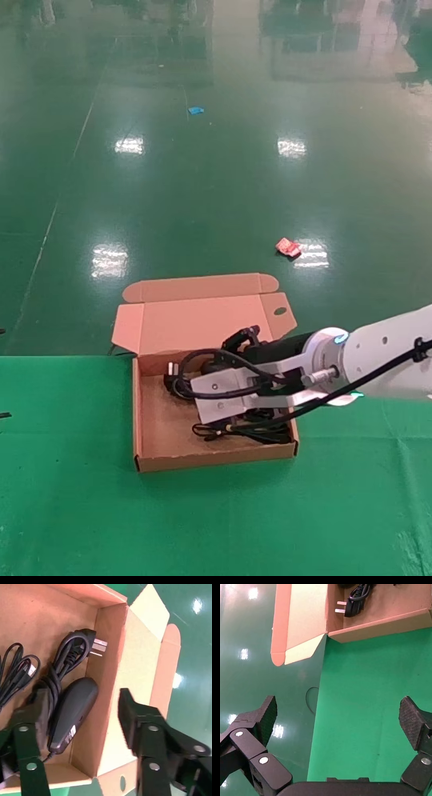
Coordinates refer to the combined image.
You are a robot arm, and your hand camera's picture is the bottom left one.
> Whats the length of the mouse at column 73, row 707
96 mm
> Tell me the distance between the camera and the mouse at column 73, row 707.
277 mm
